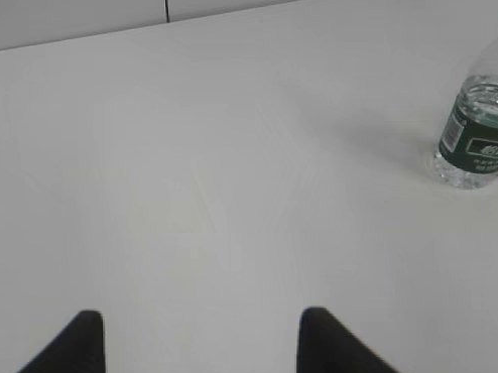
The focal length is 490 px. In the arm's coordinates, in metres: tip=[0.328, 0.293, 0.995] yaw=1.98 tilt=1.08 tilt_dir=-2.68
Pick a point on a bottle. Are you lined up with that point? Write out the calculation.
Bottle: at (476, 143)
Going straight down, the gripper lands: below the image
Gap right in the image ≈ 0.212 m
Gap up in the image ≈ 0.253 m
Image right, in the arm's axes = (cos(yaw), sin(yaw)) = (cos(1.98), sin(1.98)) = (-0.398, 0.917)
Image up, in the arm's axes = (-sin(yaw), cos(yaw)) = (-0.917, -0.398)
Move = gap right × image right + gap up × image up = 0.212 × (-0.398, 0.917) + 0.253 × (-0.917, -0.398) = (-0.316, 0.094) m
Goal = tip + move = (0.328, 0.293) + (-0.316, 0.094) = (0.012, 0.387) m
Length of the move = √((-0.316)² + 0.094²) = 0.330 m
Lined up (within 0.02 m)? 0.330 ≥ 0.02, so no
